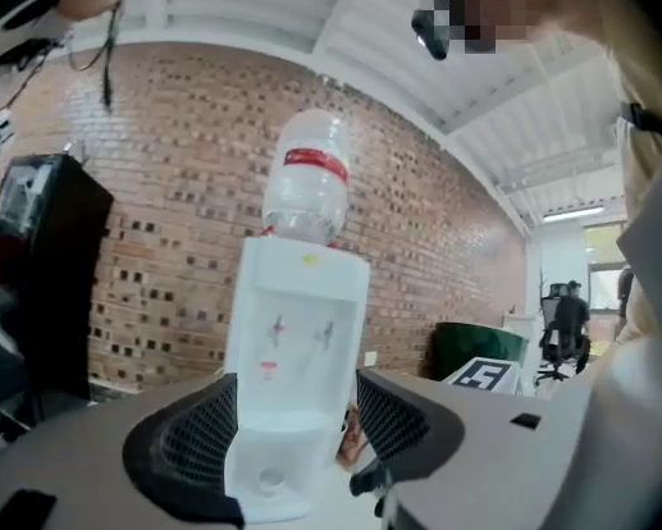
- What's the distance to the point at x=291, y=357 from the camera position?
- Its depth is about 394 mm.
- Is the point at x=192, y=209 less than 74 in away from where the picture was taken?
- yes
